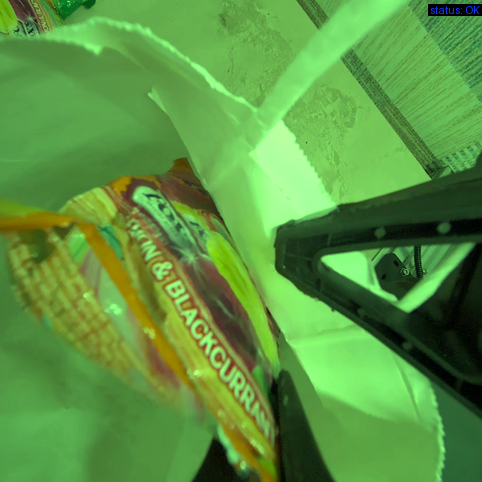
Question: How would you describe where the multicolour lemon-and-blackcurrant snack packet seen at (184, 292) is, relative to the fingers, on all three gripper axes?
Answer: 19 mm to the left / 45 mm up / 7 mm back

